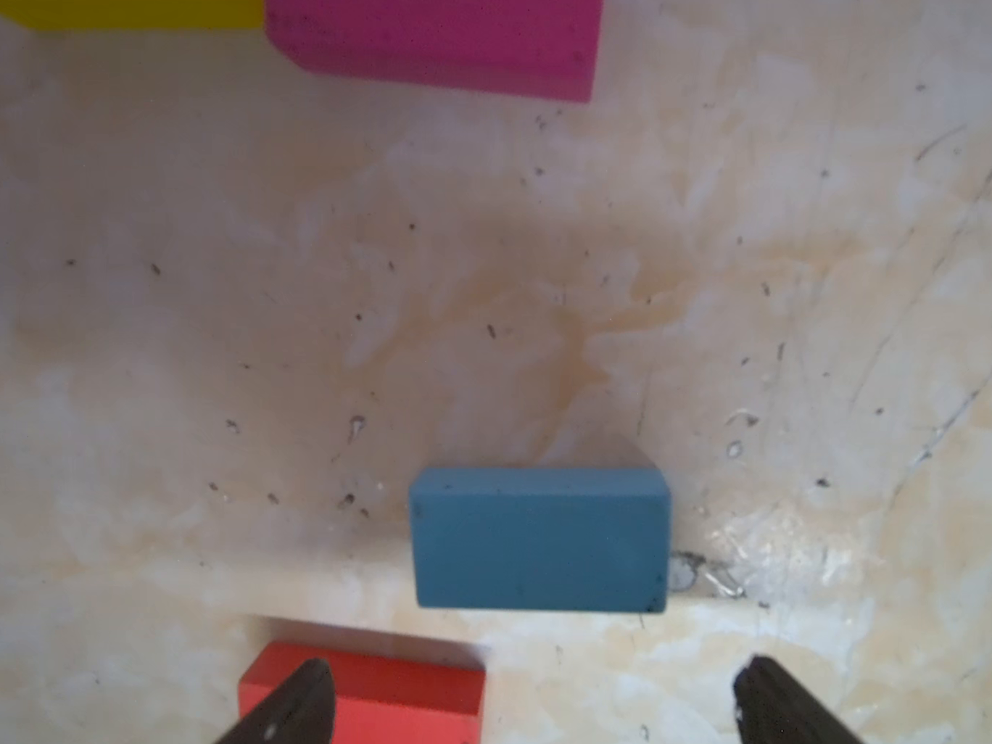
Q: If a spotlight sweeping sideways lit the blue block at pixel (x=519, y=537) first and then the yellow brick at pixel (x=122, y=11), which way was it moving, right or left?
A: Left.
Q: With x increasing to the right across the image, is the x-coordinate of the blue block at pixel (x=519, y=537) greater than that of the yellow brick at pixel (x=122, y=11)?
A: Yes.
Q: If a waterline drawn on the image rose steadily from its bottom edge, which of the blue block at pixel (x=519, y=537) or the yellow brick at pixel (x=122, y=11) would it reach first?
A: The blue block.
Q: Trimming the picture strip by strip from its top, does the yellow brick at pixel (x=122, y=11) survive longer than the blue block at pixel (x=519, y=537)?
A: No.
